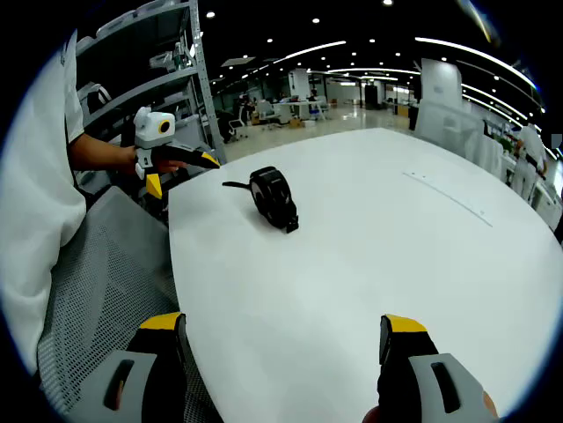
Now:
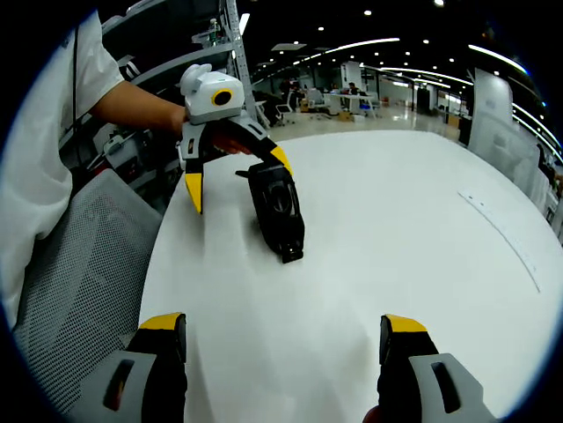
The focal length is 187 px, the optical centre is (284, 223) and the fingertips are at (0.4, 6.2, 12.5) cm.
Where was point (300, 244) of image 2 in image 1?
[295, 219]
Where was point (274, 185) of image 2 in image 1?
[275, 181]
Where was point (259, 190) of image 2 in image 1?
[265, 186]
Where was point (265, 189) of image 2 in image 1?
[270, 185]
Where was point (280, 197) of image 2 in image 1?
[281, 189]
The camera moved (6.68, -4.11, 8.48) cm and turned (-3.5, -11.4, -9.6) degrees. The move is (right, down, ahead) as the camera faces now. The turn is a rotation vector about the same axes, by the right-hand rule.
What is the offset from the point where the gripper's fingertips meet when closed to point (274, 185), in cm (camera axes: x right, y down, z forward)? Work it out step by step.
Match in image 1: (275, 181)
Lens distortion: small
Without the rotation = (275, 181) rotated by (3.5, 11.4, 9.6) degrees = (321, 170)
Shift in x = 321 - 274 = 47 px
Pixels from centre = 321 - 284 = 37 px
Depth = (focal length * move right - pixels from centre * move ahead) / shift = (187 * 6.68 - 37 * 8.48) / 47 = (1249.16 - 313.76) / 47 = 935.4 / 47 = 19.9 cm
Right of the camera = (x - centre x) * depth / focal length = (274 - 284) * 19.9 / 187 = -1.1 cm
Down from the camera = (y - centre y) * depth / focal length = (185 - 223) * 19.9 / 187 = -4.0 cm
Offset = (right, down, depth) - fingertips = (-1.1, -4.0, 19.9) - (0.4, 6.2, 12.5) = (-1.5, -10.2, 7.4) cm
Between the fingers? no
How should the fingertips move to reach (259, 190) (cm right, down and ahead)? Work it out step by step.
Match in image 1: (265, 186)
Lens distortion: small
Without the rotation = (265, 186) rotated by (3.5, 11.4, 9.6) degrees = (310, 174)
Shift in x = 310 - 259 = 51 px
Pixels from centre = 310 - 284 = 26 px
Depth = (focal length * move right - pixels from centre * move ahead) / shift = (187 * 6.68 - 26 * 8.48) / 51 = (1249.16 - 220.48) / 51 = 1028.68 / 51 = 20.2 cm
Right of the camera = (x - centre x) * depth / focal length = (259 - 284) * 20.2 / 187 = -2.7 cm
Down from the camera = (y - centre y) * depth / focal length = (190 - 223) * 20.2 / 187 = -3.6 cm
Offset = (right, down, depth) - fingertips = (-2.7, -3.6, 20.2) - (0.4, 6.2, 12.5) = (-3.1, -9.8, 7.7) cm
Between the fingers? no
